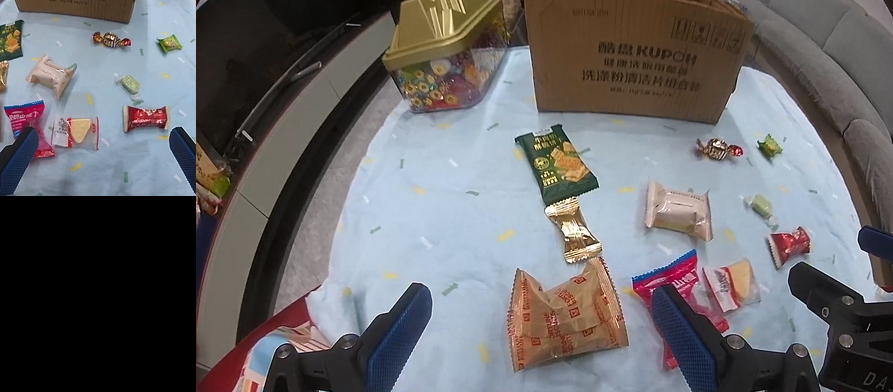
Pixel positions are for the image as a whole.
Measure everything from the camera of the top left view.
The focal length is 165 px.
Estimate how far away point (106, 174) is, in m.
0.18
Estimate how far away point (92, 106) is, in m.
0.22
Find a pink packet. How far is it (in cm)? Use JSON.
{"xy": [29, 122], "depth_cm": 17.3}
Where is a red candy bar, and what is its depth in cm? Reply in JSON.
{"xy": [145, 118], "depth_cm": 19.6}
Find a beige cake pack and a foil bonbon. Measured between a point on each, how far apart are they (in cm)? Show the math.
Beige cake pack: pixel (52, 75), depth ≈ 20.4 cm
Foil bonbon: pixel (111, 39), depth ≈ 25.1 cm
Difference in the image plane ≈ 9.6 cm
Depth difference = 25.1 - 20.4 = 4.7 cm
Straight-line distance = √(difference in the image plane² + depth difference²) = √(9.6² + 4.7²) = 10.7 cm
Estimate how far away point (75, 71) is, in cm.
24.0
